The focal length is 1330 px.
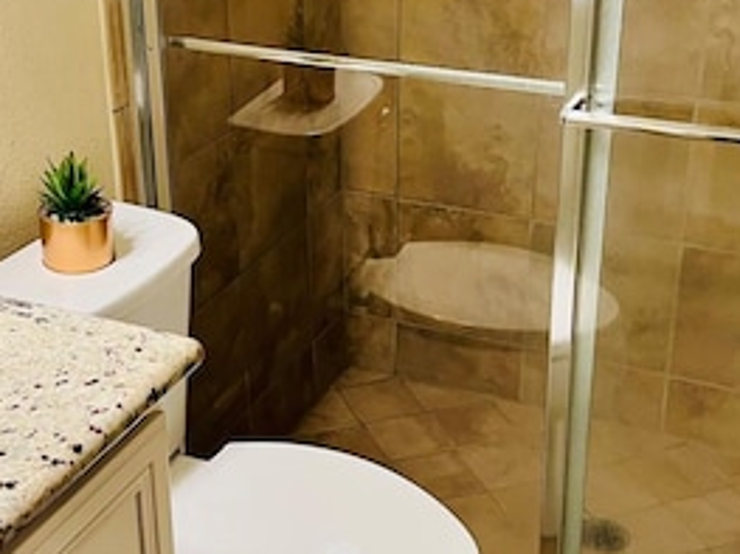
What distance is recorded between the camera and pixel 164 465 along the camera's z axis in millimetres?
1305

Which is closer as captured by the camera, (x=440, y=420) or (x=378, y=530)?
(x=378, y=530)

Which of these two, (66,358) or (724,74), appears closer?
(66,358)

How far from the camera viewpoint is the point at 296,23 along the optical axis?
2478 mm

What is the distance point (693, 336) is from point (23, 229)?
4.01 ft

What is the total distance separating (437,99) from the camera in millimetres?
2407

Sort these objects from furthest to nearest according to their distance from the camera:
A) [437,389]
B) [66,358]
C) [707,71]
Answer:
1. [437,389]
2. [707,71]
3. [66,358]

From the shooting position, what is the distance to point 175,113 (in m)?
2.24

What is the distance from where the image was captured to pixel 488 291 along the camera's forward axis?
264cm

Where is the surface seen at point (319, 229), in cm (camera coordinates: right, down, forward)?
(-10, -10, 269)

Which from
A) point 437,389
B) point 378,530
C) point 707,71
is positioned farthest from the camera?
point 437,389

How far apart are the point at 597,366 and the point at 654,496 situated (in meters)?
0.32

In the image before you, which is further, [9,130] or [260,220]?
[260,220]

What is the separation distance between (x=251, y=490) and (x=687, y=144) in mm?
908

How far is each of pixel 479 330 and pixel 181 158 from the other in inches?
28.4

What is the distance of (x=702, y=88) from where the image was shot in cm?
229

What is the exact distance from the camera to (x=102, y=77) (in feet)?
6.79

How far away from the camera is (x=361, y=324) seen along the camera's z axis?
9.09 feet

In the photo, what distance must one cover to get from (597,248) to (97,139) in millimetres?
812

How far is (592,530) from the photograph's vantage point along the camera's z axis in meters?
2.30

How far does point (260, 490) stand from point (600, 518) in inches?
28.9

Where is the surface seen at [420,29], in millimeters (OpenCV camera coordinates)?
(96, -476, 2537)

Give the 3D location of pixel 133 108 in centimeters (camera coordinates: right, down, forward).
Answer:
(-39, -28, 216)
